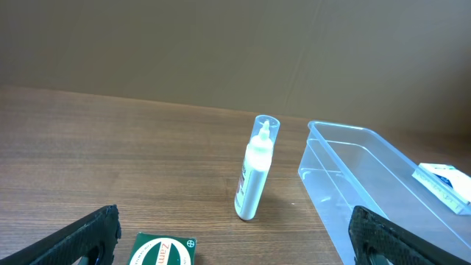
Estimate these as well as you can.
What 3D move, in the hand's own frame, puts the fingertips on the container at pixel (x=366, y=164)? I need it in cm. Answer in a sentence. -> The TCP reaches the container at pixel (x=366, y=164) after a tool-frame translation of 23 cm to the right, 16 cm down and 28 cm forward.
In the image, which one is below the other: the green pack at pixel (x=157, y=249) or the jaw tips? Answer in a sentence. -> In the image, the green pack at pixel (x=157, y=249) is below the jaw tips.
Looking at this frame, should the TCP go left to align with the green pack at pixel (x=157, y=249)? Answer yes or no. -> yes
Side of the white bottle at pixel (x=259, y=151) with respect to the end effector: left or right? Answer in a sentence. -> Relative to the gripper, the white bottle at pixel (x=259, y=151) is on the right.
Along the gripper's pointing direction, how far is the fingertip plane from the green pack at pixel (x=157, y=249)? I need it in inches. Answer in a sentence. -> The approach depth from the fingertips to the green pack at pixel (x=157, y=249) is about 3 in.
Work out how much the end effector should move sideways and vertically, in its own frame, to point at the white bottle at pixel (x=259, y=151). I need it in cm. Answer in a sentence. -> To line the gripper up with the white bottle at pixel (x=259, y=151) in its own frame, it should move 3 cm to the right and 7 cm down.
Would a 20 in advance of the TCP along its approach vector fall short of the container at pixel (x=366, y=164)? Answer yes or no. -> no
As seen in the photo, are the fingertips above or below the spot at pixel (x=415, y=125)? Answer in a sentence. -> In the photo, the fingertips are below the spot at pixel (x=415, y=125).
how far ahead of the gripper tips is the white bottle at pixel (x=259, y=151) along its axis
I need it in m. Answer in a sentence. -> The forward distance from the fingertips along the gripper's axis to the white bottle at pixel (x=259, y=151) is 0.17 m.
